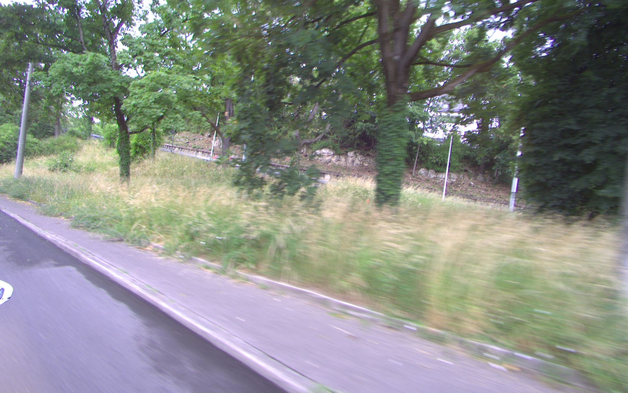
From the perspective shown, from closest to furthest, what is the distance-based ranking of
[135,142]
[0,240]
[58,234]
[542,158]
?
[0,240] → [58,234] → [542,158] → [135,142]

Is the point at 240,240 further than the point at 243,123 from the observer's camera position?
No

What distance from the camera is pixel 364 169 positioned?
140ft

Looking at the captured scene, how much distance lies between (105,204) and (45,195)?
6.63 metres

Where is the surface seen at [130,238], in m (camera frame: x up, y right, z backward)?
(-0.75, -4.35, -7.58)

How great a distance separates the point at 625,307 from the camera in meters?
2.92

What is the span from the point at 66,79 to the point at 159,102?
3.99 m

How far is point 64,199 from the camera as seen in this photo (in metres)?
11.6

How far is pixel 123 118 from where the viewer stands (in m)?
16.7

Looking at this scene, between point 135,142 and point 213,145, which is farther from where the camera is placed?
point 213,145

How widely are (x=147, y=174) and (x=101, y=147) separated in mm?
11466

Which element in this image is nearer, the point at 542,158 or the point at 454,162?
the point at 542,158

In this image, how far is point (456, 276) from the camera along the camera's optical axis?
4433mm

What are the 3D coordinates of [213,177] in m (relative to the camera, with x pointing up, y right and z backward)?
(2.20, -8.48, -26.74)

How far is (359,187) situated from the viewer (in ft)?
82.1

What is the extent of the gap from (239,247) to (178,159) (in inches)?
1074

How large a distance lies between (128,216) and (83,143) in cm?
3579

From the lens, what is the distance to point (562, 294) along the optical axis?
3511 millimetres

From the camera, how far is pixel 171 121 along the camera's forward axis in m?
12.2

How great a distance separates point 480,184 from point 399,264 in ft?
133

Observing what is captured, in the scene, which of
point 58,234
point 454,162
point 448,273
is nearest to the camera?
point 448,273

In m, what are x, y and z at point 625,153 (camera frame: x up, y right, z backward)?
(1.80, 11.10, -11.56)

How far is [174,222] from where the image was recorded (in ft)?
24.8
